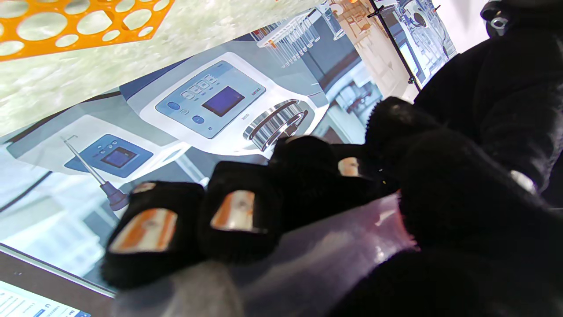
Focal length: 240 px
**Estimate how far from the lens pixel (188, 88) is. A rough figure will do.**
About 685 millimeters

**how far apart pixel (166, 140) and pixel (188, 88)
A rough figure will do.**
About 175 millimeters

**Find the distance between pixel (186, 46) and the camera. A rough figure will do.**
About 473 millimeters

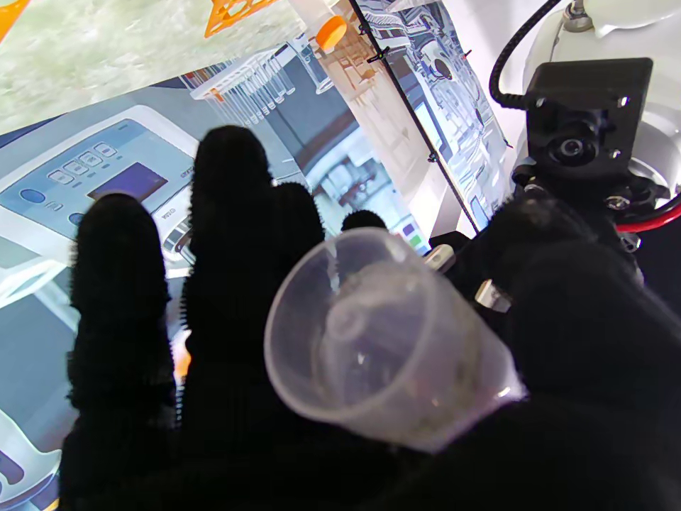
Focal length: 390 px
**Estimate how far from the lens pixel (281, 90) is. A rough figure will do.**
About 1171 millimeters

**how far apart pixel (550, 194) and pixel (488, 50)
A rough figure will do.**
About 3834 millimeters

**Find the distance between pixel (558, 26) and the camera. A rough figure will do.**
About 220 millimeters

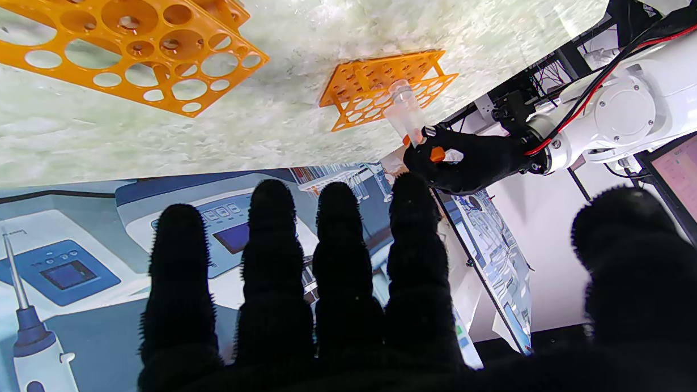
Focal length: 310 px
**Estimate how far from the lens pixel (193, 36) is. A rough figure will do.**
About 214 millimeters

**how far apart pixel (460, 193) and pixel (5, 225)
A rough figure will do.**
About 643 millimeters

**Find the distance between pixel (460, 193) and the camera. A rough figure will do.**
About 389 millimeters

